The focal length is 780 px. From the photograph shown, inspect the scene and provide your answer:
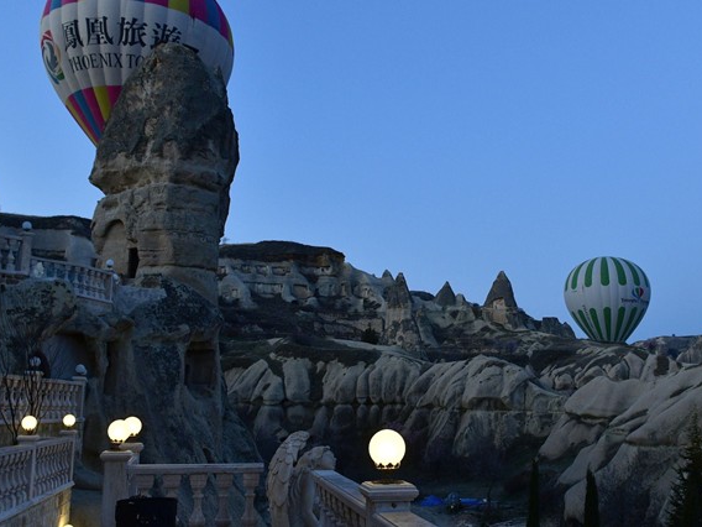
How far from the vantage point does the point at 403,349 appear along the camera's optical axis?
216 feet

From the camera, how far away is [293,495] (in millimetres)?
8794

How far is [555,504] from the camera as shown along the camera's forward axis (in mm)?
28393

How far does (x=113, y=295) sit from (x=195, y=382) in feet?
20.6

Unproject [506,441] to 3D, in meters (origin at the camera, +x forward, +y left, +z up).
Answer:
(41.80, -8.37, -9.57)

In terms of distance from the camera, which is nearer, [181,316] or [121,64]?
[181,316]

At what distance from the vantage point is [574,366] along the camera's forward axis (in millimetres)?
55198

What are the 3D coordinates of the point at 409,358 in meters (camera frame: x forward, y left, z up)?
(55.88, -4.22, -6.77)

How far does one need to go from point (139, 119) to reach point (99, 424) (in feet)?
43.2

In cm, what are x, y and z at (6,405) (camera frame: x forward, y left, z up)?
(1318, 563, -232)

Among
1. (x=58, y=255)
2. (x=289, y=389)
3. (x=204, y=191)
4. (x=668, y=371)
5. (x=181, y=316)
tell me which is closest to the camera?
(x=181, y=316)

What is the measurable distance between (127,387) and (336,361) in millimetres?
33845

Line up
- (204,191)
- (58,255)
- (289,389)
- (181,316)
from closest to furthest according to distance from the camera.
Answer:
(181,316)
(204,191)
(289,389)
(58,255)

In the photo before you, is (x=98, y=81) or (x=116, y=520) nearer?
(x=116, y=520)

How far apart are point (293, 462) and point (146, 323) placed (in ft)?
46.1

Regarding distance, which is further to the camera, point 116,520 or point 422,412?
point 422,412

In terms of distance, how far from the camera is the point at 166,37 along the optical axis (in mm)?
30556

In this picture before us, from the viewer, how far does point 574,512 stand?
82.2 ft

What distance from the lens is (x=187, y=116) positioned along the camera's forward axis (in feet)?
91.6

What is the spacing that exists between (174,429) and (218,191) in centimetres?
958

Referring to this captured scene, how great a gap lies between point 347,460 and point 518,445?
11837mm

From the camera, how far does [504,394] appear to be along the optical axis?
4274 cm

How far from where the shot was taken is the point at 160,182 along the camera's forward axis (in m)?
27.6
